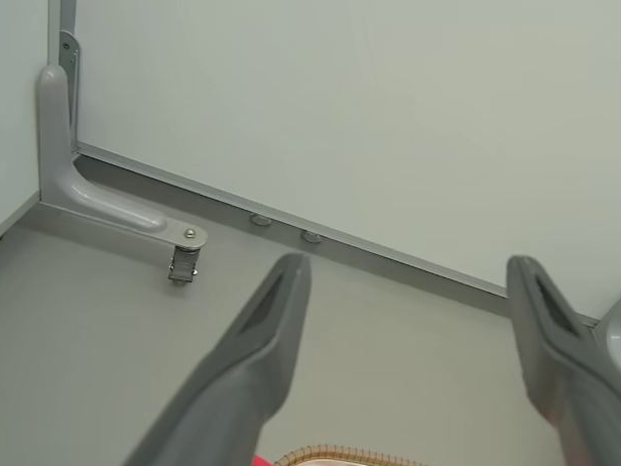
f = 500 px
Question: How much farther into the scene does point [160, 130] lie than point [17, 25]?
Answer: It's 24 cm farther away.

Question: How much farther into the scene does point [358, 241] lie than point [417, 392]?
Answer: It's 11 cm farther away.

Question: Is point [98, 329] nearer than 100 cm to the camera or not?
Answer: yes

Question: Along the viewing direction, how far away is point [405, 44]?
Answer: Its depth is about 63 cm.

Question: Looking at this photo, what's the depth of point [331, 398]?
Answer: Roughly 66 cm from the viewpoint.

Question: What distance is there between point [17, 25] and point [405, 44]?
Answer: It comes to 42 cm.

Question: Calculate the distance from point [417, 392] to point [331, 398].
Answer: Around 14 cm.

